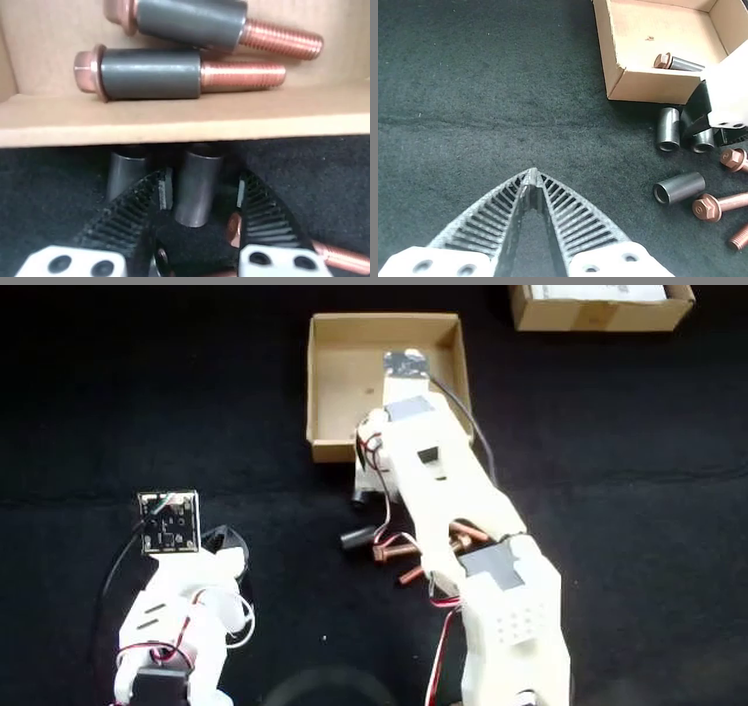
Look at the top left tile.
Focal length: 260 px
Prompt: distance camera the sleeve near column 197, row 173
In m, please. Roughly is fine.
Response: The depth is 0.12 meters.

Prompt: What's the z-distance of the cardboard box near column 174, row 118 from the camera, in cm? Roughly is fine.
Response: Close to 8 centimeters.

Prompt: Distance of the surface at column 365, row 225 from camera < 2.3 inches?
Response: No

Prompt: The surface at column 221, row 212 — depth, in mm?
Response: The depth is 138 millimeters.

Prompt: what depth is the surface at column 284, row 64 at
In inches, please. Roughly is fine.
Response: The depth is 4 inches.

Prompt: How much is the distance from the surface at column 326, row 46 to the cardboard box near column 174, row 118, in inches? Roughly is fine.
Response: Just about 3 inches.

